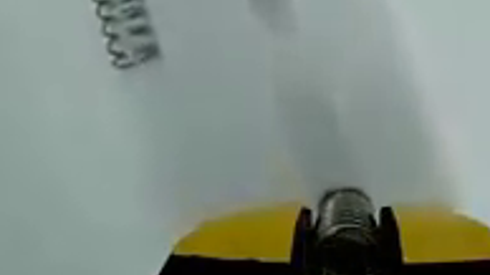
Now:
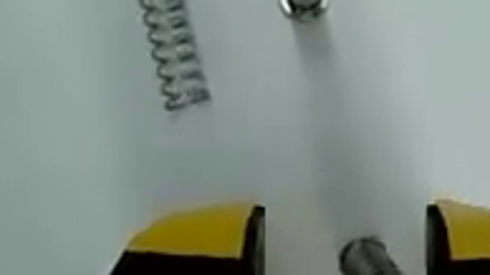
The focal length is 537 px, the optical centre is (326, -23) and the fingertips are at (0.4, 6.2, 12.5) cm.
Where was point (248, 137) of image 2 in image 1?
[204, 90]
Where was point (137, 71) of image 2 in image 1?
[85, 33]
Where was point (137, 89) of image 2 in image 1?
[87, 52]
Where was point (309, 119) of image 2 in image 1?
[266, 66]
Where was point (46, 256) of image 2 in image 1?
[21, 235]
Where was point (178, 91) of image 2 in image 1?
[124, 49]
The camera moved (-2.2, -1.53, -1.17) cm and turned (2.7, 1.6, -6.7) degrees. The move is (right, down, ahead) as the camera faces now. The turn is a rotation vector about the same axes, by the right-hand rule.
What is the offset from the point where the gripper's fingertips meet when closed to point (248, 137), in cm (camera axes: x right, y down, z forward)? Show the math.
Match in image 1: (204, 90)
Lens distortion: small
Without the rotation = (204, 90) rotated by (-2.7, -1.6, 6.7) degrees = (173, 101)
Disparity in x = 173 - 248 = -75 px
Pixels from centre = 173 - 326 = -153 px
Depth = (focal length · move right - pixels from centre · move ahead) / disparity = (537 · (-2.2) - (-153) · (-1.17)) / (-75) = (-1181.4 - 179.01) / (-75) = -1360.41 / (-75) = 18.1 cm
Right of the camera ≈ -2.7 cm
Down from the camera ≈ 5.6 cm
Offset = (right, down, depth) - fingertips = (-2.7, 5.6, 18.1) - (0.4, 6.2, 12.5) = (-3.1, -0.6, 5.6) cm
Between the fingers? no
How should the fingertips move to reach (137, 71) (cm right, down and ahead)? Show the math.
Match in image 1: (85, 33)
Lens distortion: too large to triangulate
Depth ≈ 18.0 cm
Right of the camera ≈ -6.7 cm
Down from the camera ≈ 3.4 cm
Offset = (right, down, depth) - fingertips = (-6.7, 3.4, 18.0) - (0.4, 6.2, 12.5) = (-7.1, -2.8, 5.5) cm
Between the fingers? no
